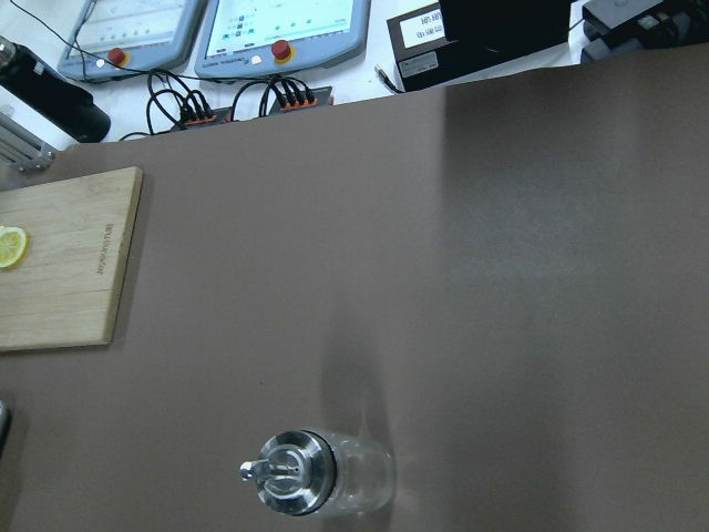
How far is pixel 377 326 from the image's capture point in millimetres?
519

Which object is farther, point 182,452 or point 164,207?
point 164,207

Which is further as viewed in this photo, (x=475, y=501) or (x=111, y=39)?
(x=111, y=39)

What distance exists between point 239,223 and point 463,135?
28.0 cm

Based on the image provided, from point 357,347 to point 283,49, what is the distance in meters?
0.50

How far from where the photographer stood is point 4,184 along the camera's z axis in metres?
0.77

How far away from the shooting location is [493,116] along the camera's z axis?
0.56 meters

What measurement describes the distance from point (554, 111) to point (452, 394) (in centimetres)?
31.4

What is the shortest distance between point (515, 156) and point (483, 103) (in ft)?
0.26

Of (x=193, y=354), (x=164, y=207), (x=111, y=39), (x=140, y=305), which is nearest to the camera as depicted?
(x=193, y=354)

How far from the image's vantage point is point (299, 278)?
22.28 inches

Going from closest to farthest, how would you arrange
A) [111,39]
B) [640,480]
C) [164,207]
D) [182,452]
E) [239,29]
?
[640,480] < [182,452] < [164,207] < [239,29] < [111,39]

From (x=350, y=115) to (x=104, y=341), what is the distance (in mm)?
398

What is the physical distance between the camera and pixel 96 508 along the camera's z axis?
0.54m

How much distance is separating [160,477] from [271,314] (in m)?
0.20

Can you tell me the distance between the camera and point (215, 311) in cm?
58.4

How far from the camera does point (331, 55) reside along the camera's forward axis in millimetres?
769

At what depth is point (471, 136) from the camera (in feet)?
1.84

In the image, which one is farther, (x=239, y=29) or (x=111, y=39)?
(x=111, y=39)

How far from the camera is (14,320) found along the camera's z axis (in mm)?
651

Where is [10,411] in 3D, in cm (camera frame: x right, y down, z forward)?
(-42.2, 18.0, 62.3)

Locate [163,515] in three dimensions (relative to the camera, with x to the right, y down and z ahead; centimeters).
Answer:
(-19.4, 25.4, 51.7)

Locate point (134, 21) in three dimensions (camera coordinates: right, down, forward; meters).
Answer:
(-0.416, -0.457, 0.961)
